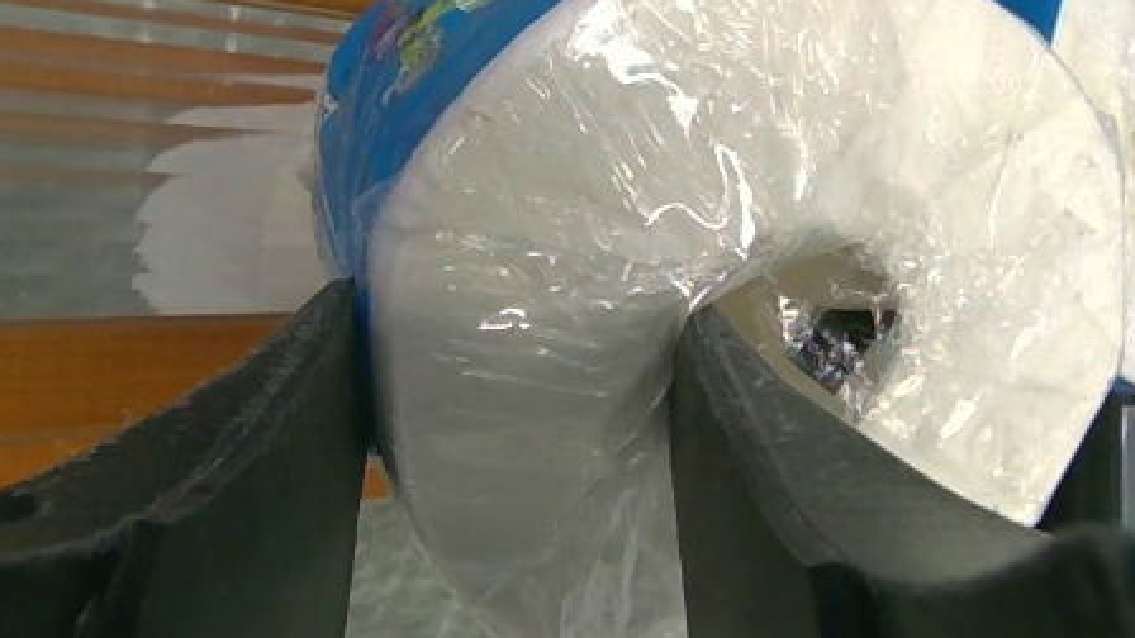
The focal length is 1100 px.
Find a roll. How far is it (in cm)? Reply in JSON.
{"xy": [662, 110], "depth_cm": 12.9}
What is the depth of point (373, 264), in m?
0.131
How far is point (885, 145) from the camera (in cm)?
13.9
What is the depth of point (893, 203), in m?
0.141
